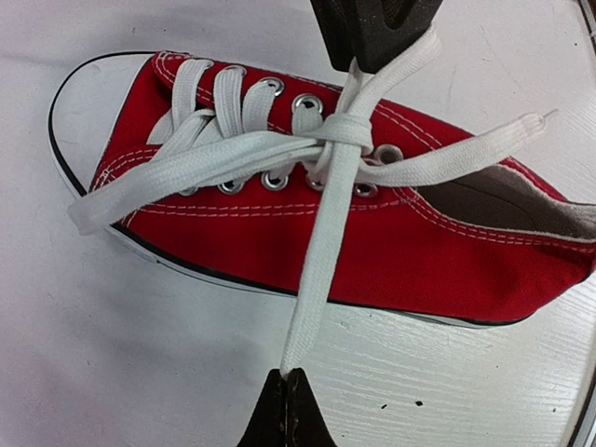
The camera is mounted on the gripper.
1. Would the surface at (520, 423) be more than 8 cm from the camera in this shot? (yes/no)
Yes.
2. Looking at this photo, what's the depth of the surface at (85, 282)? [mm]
It's roughly 135 mm from the lens.
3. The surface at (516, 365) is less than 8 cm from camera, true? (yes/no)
No.
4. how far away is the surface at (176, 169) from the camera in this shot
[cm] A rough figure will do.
Estimated at 9 cm.
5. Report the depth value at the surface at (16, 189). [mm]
I'd estimate 144 mm.
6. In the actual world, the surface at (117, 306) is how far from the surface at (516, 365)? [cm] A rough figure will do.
Roughly 21 cm in a straight line.
